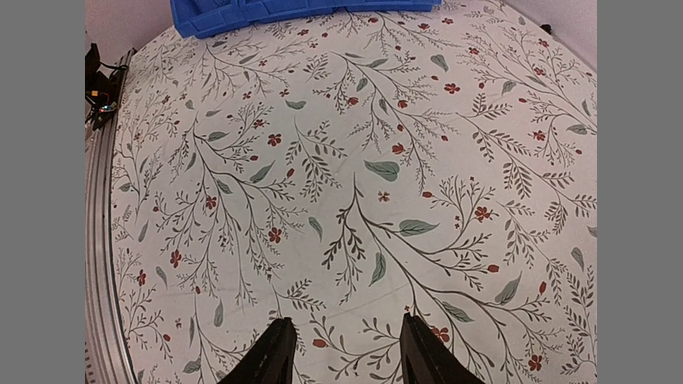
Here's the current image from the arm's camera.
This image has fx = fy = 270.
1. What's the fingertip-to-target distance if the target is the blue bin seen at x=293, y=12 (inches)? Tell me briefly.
About 16.6 inches straight-line.
